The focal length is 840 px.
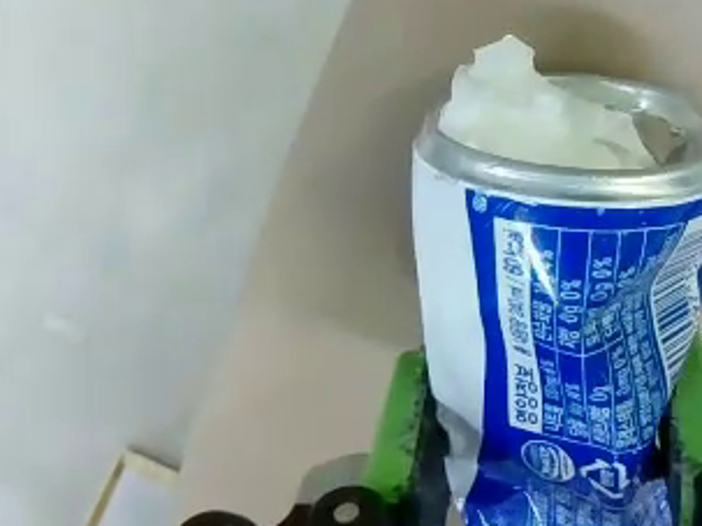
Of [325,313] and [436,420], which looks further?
[325,313]

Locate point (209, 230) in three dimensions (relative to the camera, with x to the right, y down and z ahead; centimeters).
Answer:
(-20.3, -4.3, 119.4)

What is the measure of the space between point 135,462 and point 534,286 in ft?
4.709

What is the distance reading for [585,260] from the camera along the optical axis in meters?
0.113

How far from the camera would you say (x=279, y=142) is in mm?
1111

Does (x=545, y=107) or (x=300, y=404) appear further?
(x=300, y=404)

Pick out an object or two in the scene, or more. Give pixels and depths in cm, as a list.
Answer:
- blue can (561, 344): 11.9 cm

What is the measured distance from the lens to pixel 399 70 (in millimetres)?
159

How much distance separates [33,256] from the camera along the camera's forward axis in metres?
1.268

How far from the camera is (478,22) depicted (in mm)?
152

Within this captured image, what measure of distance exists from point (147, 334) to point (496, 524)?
1220mm

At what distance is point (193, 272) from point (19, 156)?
12.35 inches

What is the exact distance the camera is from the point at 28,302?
1.315 metres

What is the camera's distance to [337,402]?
0.200 metres

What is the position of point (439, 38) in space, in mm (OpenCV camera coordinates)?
(16, -42, 155)

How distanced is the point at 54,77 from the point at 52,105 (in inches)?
1.63

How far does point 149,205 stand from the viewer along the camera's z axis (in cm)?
119.0

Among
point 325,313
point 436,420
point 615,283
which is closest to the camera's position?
point 615,283
